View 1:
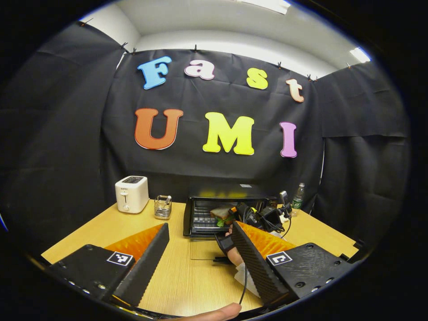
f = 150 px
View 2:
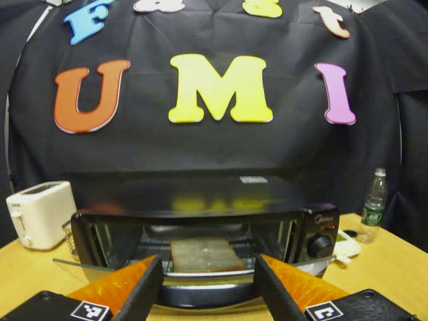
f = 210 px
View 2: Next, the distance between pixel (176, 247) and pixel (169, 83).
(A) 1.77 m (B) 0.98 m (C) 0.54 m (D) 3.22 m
(C)
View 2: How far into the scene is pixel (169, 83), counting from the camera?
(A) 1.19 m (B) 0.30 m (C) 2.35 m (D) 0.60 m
(D)
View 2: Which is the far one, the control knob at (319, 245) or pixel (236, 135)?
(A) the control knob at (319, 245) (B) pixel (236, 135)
(B)
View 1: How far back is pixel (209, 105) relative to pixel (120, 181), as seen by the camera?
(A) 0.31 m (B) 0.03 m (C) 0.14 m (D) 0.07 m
(A)
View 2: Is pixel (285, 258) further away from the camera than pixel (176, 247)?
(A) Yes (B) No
(B)
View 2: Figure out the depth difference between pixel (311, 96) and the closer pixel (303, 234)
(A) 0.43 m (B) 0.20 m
(A)
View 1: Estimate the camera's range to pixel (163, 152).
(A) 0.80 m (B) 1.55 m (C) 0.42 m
(A)
